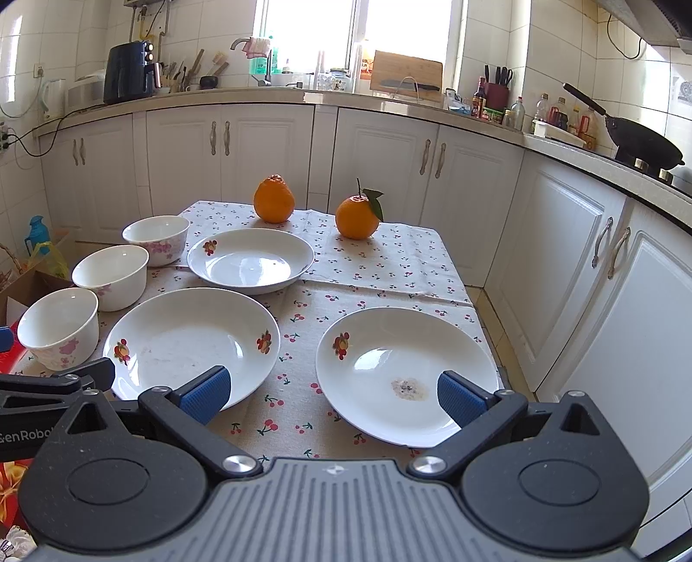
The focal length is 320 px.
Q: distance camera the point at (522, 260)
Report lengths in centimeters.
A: 108.4
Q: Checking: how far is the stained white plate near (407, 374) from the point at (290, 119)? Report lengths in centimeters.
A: 109.9
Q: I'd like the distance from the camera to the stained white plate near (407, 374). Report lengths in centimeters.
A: 32.3
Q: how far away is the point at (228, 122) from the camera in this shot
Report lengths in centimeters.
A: 109.6
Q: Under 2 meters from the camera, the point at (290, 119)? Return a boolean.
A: true
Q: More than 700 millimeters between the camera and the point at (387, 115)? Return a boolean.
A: true
